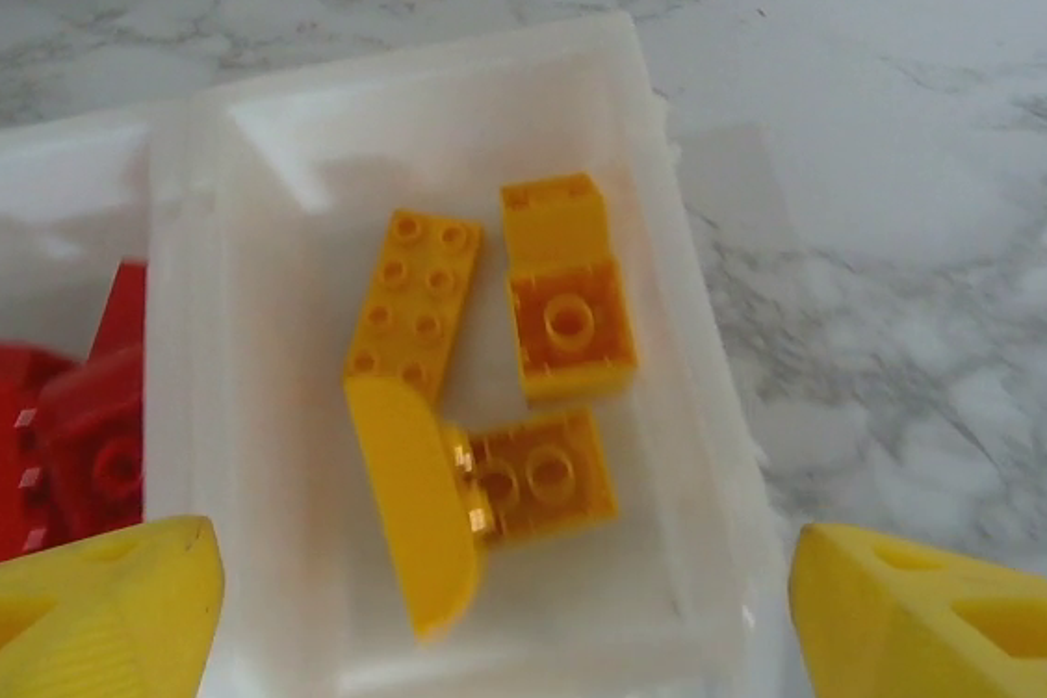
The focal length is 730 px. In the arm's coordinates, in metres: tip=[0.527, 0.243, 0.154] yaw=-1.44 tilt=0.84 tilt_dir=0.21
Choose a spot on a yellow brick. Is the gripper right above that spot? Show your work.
Yellow brick: pixel (542, 476)
Where the gripper would land: (552, 578)
Gap right in the picture ≈ -0.002 m
Gap up in the picture ≈ 0.026 m
Picture right, in the arm's axes = (cos(yaw), sin(yaw)) = (cos(-1.44), sin(-1.44)) = (0.130, -0.991)
Picture up, in the arm's axes = (-sin(yaw), cos(yaw)) = (0.991, 0.130)
Move = gap right * picture right + gap up * picture up = -0.002 * (0.130, -0.991) + 0.026 * (0.991, 0.130) = (0.026, 0.005) m
Goal = tip + move = (0.527, 0.243) + (0.026, 0.005) = (0.553, 0.248) m
Distance to move = sqrt(0.026^2 + 0.005^2) = 0.026 m
Lined up (within 0.02 m)? 0.026 >= 0.02, so no
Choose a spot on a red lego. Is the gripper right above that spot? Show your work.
Red lego: pixel (91, 409)
Where the gripper would land: (552, 578)
Gap right in the picture ≈ -0.120 m
Gap up in the picture ≈ 0.040 m
Picture right, in the arm's axes = (cos(yaw), sin(yaw)) = (cos(-1.44), sin(-1.44)) = (0.130, -0.991)
Picture up, in the arm's axes = (-sin(yaw), cos(yaw)) = (0.991, 0.130)
Move = gap right * picture right + gap up * picture up = -0.120 * (0.130, -0.991) + 0.040 * (0.991, 0.130) = (0.024, 0.124) m
Goal = tip + move = (0.527, 0.243) + (0.024, 0.124) = (0.551, 0.367) m
Distance to move = sqrt(0.024^2 + 0.124^2) = 0.126 m
Lined up (within 0.02 m)? 0.126 >= 0.02, so no
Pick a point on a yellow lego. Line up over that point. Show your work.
Yellow lego: pixel (426, 262)
Where the gripper would land: (552, 578)
Gap right in the picture ≈ -0.039 m
Gap up in the picture ≈ 0.097 m
Picture right, in the arm's axes = (cos(yaw), sin(yaw)) = (cos(-1.44), sin(-1.44)) = (0.130, -0.991)
Picture up, in the arm's axes = (-sin(yaw), cos(yaw)) = (0.991, 0.130)
Move = gap right * picture right + gap up * picture up = -0.039 * (0.130, -0.991) + 0.097 * (0.991, 0.130) = (0.091, 0.051) m
Goal = tip + move = (0.527, 0.243) + (0.091, 0.051) = (0.618, 0.294) m
Distance to move = sqrt(0.091^2 + 0.051^2) = 0.104 m
Lined up before moving (within 0.02 m)? 0.104 >= 0.02, so no
